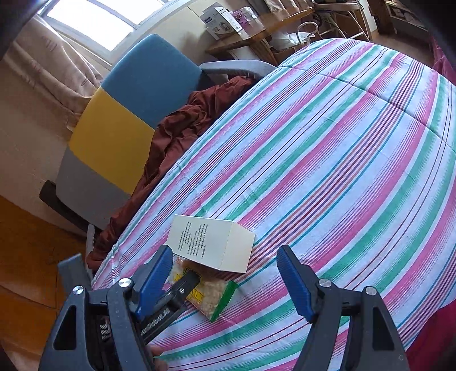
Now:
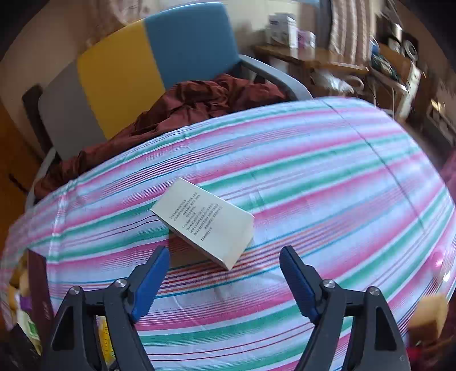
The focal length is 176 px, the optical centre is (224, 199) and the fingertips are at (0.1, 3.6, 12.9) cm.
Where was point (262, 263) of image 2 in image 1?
[270, 252]
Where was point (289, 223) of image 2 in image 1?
[284, 204]
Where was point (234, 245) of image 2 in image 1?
[223, 254]
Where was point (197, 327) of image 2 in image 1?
[234, 326]
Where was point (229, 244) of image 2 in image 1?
[220, 255]
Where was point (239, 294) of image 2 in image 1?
[259, 287]
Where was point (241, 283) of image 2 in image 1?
[258, 276]
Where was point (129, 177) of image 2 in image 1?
[153, 223]
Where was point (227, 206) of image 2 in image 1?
[211, 222]
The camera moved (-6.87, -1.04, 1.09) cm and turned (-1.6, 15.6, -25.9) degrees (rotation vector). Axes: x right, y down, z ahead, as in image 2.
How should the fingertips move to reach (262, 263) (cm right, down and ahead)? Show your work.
In image 1: (270, 252)
Lens distortion: small
Without the rotation = (270, 252) rotated by (1.6, -15.6, 25.9) degrees = (197, 250)
Disparity in x = 197 - 262 = -65 px
Pixels from centre = 197 - 224 = -27 px
Depth = (focal length · move right - pixels from centre · move ahead) / disparity = (176 · (-6.87) - (-27) · 1.09) / (-65) = (-1209.12 - (-29.43)) / (-65) = -1179.69 / (-65) = 18.1 cm
Right of the camera ≈ 4.2 cm
Down from the camera ≈ 7.1 cm
Offset = (right, down, depth) - fingertips = (4.2, 7.1, 18.1) - (0.1, 3.6, 12.9) = (4.1, 3.5, 5.2) cm
Between the fingers? no
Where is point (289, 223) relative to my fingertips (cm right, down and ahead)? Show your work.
In image 1: (284, 204)
Lens distortion: small
Without the rotation = (284, 204) rotated by (1.6, -15.6, 25.9) degrees = (229, 213)
Disparity in x = 229 - 289 = -60 px
Pixels from centre = 229 - 224 = 5 px
Depth = (focal length · move right - pixels from centre · move ahead) / disparity = (176 · (-6.87) - 5 · 1.09) / (-60) = (-1209.12 - 5.45) / (-60) = -1214.57 / (-60) = 20.2 cm
Right of the camera ≈ 7.9 cm
Down from the camera ≈ 3.0 cm
Offset = (right, down, depth) - fingertips = (7.9, 3.0, 20.2) - (0.1, 3.6, 12.9) = (7.8, -0.6, 7.3) cm
Between the fingers? no
